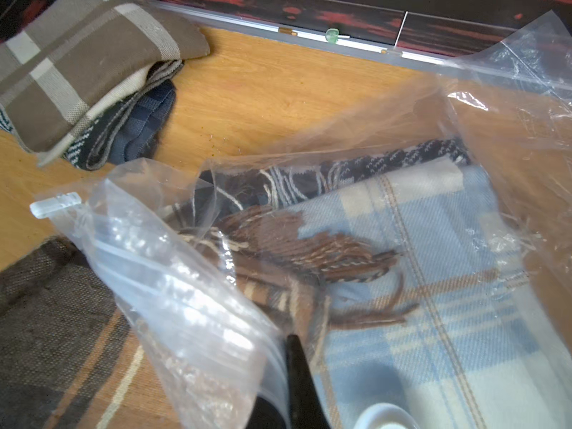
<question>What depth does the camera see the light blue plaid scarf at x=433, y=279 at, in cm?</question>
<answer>The light blue plaid scarf at x=433, y=279 sits about 20.3 cm away.</answer>
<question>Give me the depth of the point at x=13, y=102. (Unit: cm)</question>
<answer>30.4 cm from the camera.</answer>
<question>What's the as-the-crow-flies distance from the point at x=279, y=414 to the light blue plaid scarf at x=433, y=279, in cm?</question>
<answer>~18.6 cm</answer>
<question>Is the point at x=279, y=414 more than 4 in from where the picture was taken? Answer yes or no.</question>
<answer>No.</answer>
